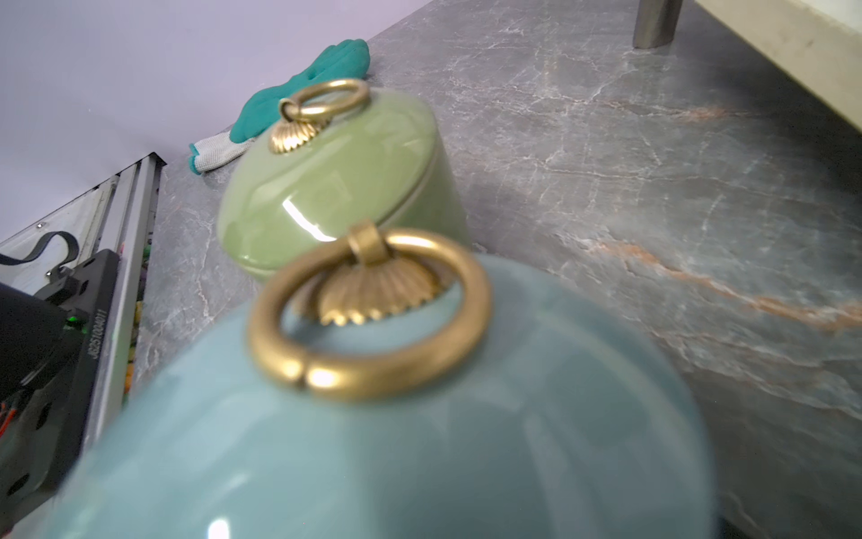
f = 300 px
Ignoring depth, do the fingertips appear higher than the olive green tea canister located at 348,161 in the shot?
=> No
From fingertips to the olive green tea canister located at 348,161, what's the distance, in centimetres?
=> 8.0 centimetres
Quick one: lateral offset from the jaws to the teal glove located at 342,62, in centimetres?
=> Left: 10.2 centimetres
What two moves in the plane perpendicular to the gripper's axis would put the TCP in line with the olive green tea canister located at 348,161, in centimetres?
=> Left: 2.3 centimetres, up: 7.4 centimetres
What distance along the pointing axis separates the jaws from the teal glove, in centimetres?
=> 31.9 centimetres
